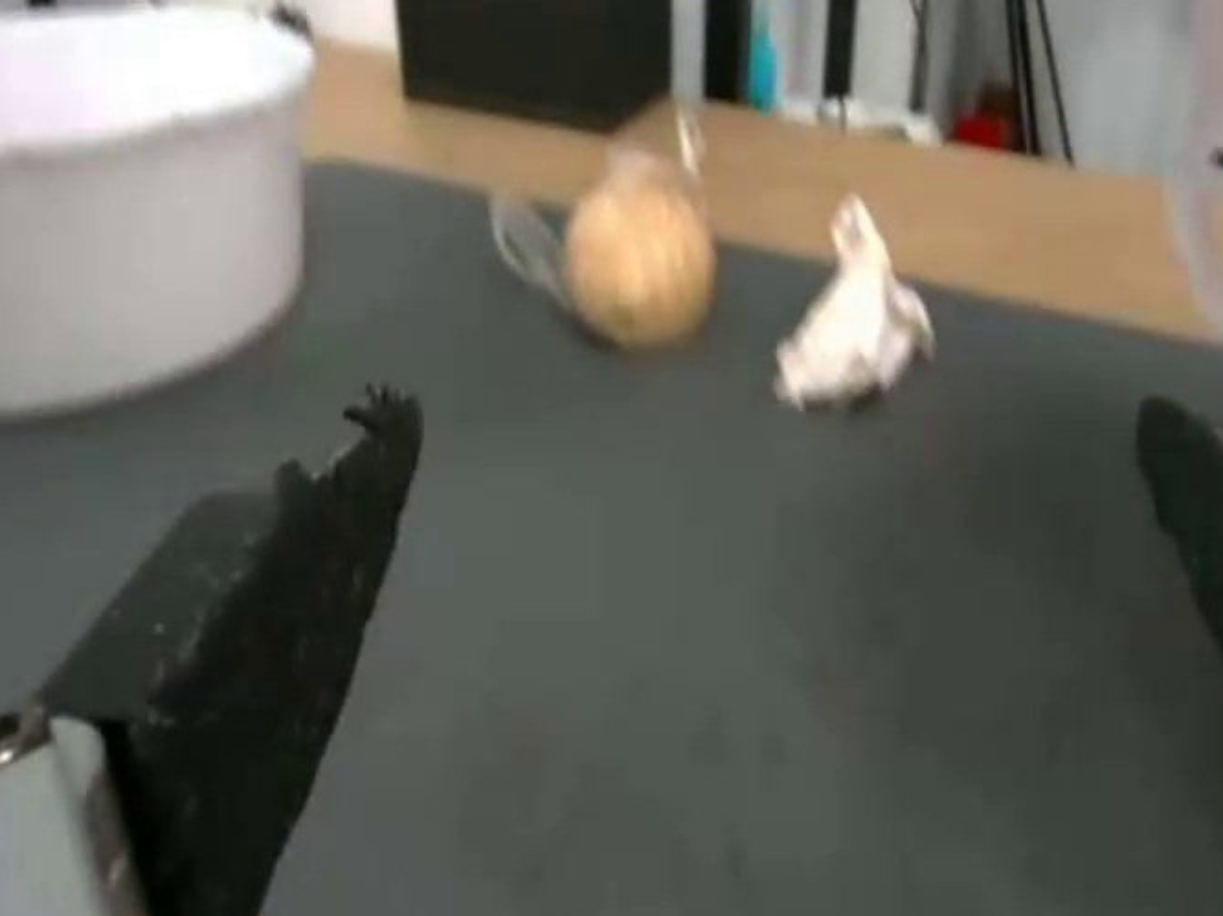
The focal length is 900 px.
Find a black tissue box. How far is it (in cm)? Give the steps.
Position in the image: (533, 24)
Edge pixels: (395, 17), (669, 43)
Size in pixels = √((669 − 395)² + (43 − 17)²) = 275 px
Actual size ≈ 22.8 cm
Distance = focal length × actual size / size in pixels = 900 × 22.8 / 275 = 74.6 cm
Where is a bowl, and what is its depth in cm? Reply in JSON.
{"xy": [59, 208], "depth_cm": 34.9}
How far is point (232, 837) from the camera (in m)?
0.08
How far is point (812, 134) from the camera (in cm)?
73.8
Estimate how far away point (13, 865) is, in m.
0.06
